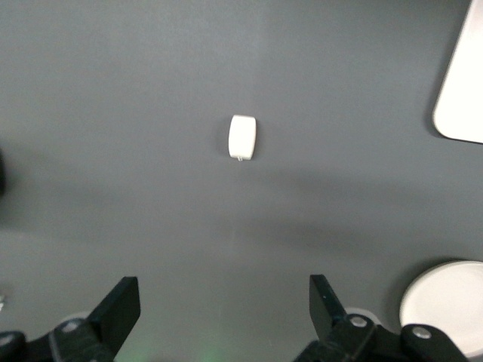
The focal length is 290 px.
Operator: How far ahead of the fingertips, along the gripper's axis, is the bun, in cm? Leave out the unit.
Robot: 27.3
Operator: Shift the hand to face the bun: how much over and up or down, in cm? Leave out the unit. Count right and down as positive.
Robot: +0.9, -10.7
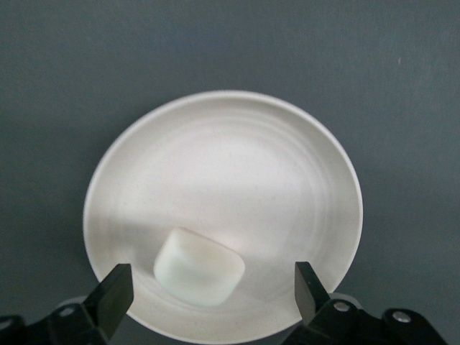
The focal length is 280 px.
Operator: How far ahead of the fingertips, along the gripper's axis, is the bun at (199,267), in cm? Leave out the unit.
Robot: 6.2
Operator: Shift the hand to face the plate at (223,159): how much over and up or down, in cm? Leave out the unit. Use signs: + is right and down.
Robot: +0.4, -7.0
